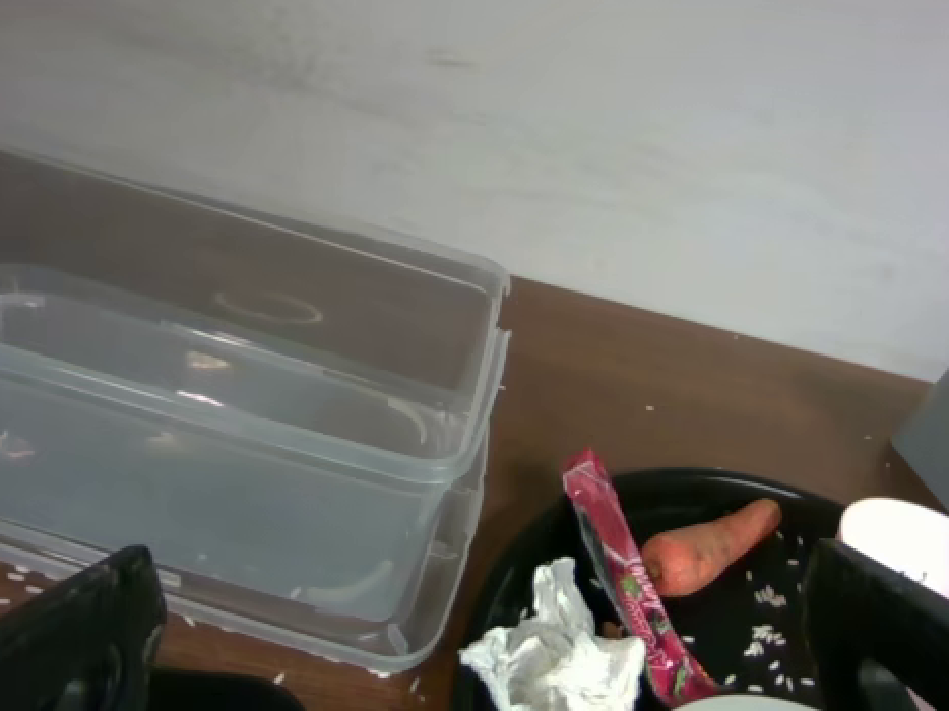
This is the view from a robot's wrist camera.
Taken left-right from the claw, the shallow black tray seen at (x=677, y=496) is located 0.112 m to the right.
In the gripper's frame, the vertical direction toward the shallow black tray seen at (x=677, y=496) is down.
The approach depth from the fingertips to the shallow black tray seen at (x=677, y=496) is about 0.239 m.
